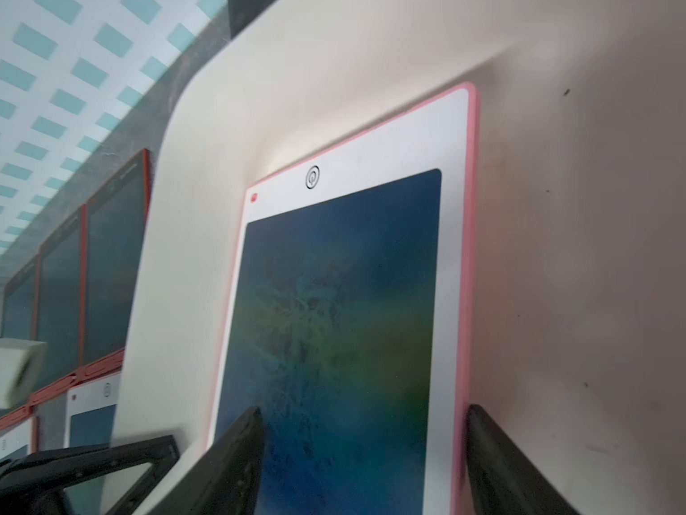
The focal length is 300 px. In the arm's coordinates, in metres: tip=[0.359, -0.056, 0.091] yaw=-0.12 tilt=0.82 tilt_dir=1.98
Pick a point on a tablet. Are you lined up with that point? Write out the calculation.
Tablet: pixel (345, 344)
Going straight down, the gripper lands at: (386, 418)
Gap right in the picture ≈ -0.021 m
Gap up in the picture ≈ 0.024 m
Picture right, in the arm's axes = (cos(yaw), sin(yaw)) = (cos(-0.12), sin(-0.12)) = (0.993, -0.120)
Picture up, in the arm's axes = (-sin(yaw), cos(yaw)) = (0.120, 0.993)
Move = gap right × picture right + gap up × picture up = -0.021 × (0.993, -0.120) + 0.024 × (0.120, 0.993) = (-0.018, 0.026) m
Target = tip + move = (0.359, -0.056) + (-0.018, 0.026) = (0.341, -0.030) m
Length of the move = √((-0.018)² + 0.026²) = 0.032 m
Lined up (within 0.02 m)? 0.032 ≥ 0.02, so no
